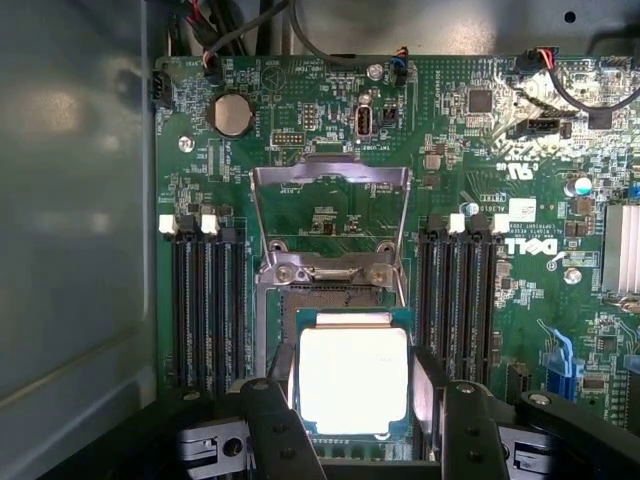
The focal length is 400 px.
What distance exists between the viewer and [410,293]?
19.7 cm

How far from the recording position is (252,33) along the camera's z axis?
0.686 ft

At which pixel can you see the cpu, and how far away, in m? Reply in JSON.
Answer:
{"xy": [353, 375], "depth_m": 0.138}

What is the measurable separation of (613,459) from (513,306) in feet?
0.413

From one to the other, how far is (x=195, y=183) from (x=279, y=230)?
1.93 inches

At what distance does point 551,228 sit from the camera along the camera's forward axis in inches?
7.61

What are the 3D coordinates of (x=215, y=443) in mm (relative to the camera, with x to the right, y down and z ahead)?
(-25, 49, 96)

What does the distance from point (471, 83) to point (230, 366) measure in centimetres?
18.6

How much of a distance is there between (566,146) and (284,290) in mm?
155

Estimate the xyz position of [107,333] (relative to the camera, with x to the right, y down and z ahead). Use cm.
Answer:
(-9.0, 3.8, 16.6)

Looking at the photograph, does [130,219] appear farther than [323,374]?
Yes

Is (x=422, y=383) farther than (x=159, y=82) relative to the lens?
No

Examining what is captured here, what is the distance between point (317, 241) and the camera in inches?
7.83

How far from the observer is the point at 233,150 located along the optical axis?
0.648ft

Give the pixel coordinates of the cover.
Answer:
(330, 178)

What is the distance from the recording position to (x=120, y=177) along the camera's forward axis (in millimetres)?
174

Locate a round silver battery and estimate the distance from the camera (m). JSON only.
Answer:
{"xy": [230, 114], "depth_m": 0.191}

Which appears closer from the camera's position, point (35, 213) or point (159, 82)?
point (35, 213)

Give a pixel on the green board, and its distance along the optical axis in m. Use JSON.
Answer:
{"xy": [460, 150], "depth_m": 0.193}

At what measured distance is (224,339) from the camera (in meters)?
0.202

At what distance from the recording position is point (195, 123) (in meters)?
0.197
